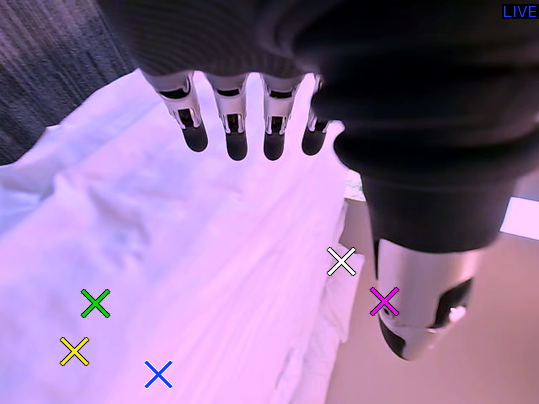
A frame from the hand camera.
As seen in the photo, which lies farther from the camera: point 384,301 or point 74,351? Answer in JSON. {"result": "point 74,351"}
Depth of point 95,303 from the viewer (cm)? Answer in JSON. {"result_cm": 21}
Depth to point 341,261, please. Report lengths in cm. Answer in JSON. {"result_cm": 104}
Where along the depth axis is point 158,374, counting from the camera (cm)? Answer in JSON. {"result_cm": 24}
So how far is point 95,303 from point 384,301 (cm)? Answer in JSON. {"result_cm": 22}
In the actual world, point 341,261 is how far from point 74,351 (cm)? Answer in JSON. {"result_cm": 94}
